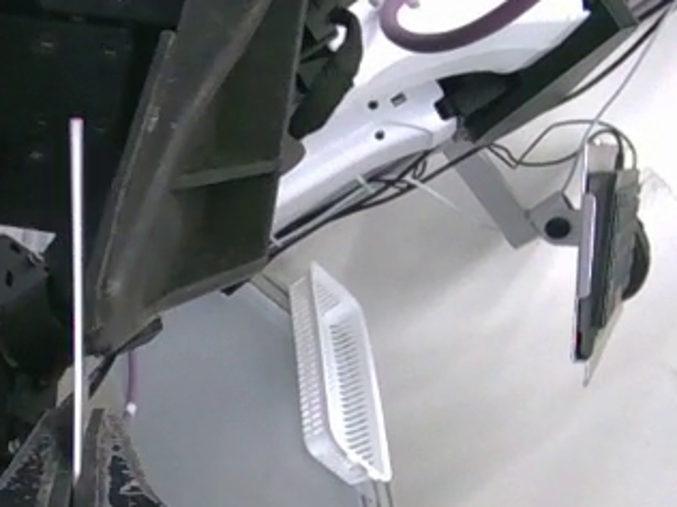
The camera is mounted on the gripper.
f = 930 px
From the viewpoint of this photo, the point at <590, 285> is 78.1 cm away.
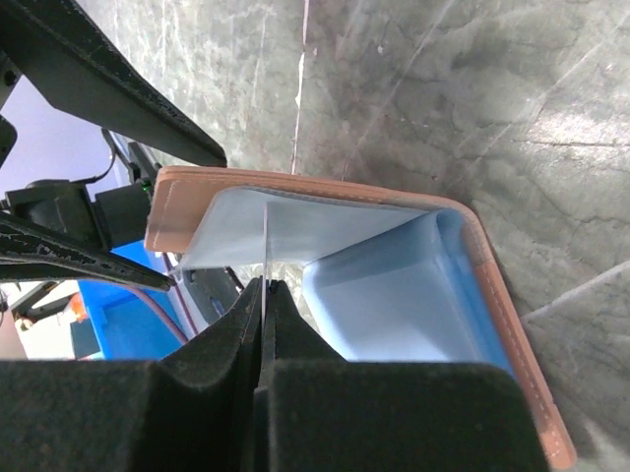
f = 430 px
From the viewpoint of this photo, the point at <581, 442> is 12.0 cm away.
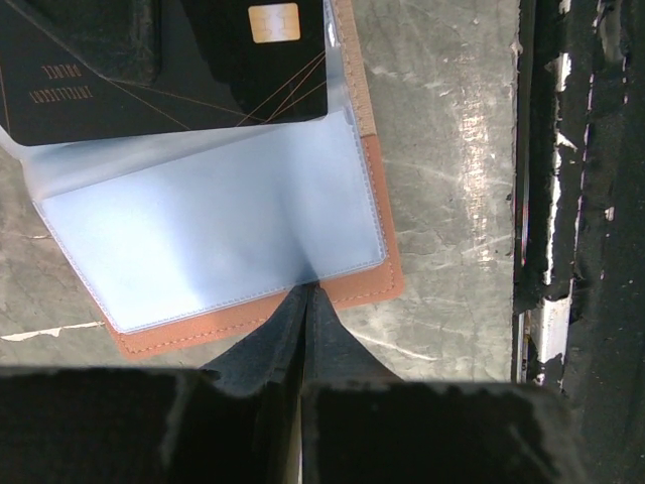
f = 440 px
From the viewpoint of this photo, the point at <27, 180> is 12.7 cm away.
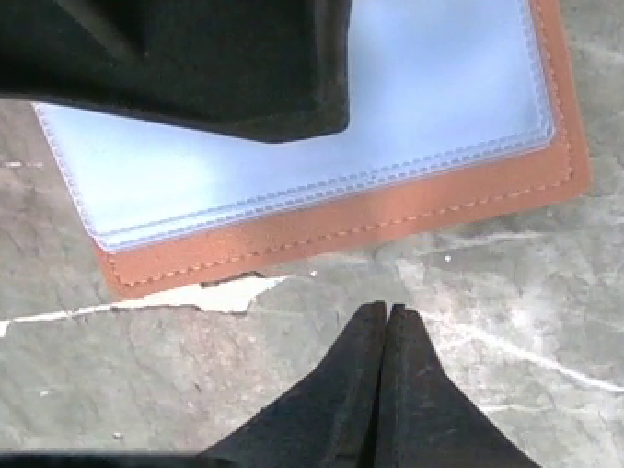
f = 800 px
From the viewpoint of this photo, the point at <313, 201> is 16.9 cm away.
